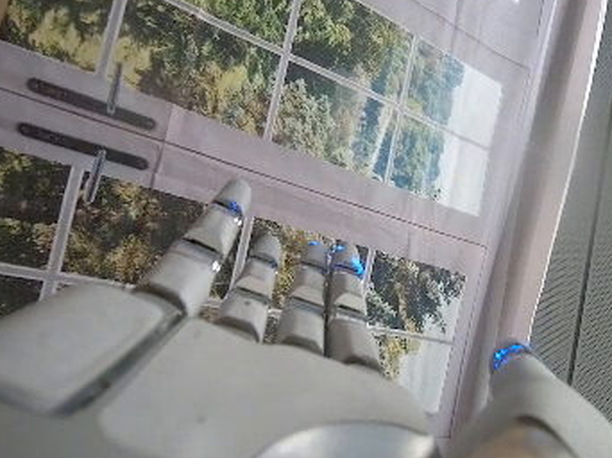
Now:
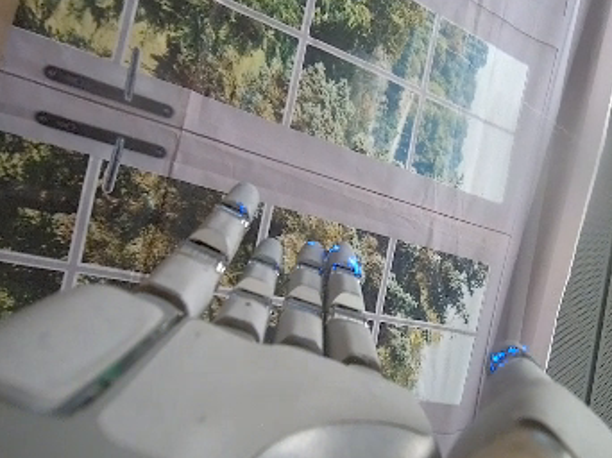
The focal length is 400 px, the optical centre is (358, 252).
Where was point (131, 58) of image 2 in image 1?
[114, 72]
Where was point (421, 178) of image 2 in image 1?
[399, 190]
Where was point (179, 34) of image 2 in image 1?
[163, 50]
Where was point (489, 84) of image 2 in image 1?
[465, 102]
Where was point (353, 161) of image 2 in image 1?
[333, 174]
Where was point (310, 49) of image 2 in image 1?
[291, 65]
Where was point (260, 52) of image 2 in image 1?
[242, 68]
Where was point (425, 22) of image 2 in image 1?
[403, 41]
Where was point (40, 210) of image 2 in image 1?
[20, 220]
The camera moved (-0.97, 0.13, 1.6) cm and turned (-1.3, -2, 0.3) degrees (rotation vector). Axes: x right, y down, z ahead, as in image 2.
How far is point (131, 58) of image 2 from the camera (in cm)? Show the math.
In image 1: (114, 72)
Lens distortion: small, but non-square pixels can throw off triangulation
Estimated depth ≈ 46.1 cm
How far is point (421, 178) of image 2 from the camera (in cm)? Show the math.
In image 1: (399, 190)
Lens distortion: small
Without the rotation = (399, 190) rotated by (1.3, 2, -0.3) degrees = (413, 180)
Parallax in x = 413 - 421 = -8 px, too small to triangulate
Estimated depth ≈ 63.9 cm
